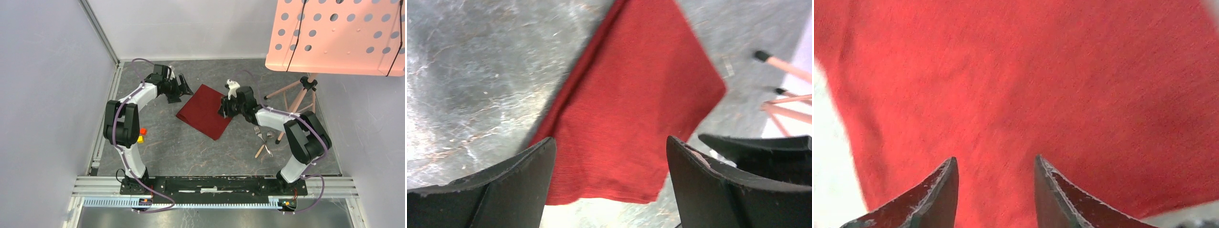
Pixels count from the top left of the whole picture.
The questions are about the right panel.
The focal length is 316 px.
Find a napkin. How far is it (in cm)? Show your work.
Position in the image: (1041, 63)
Edge pixels: (847, 132), (1214, 24)
Span in the image = √((1214 − 847)² + (132 − 24)²) = 383 px
Real span ≈ 25.0 cm
Distance = focal length × real span / span in the image = 316 × 25.0 / 383 = 20.6 cm
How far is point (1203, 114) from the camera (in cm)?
16.5
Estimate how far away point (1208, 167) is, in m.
0.164
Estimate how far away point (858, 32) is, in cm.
24.3
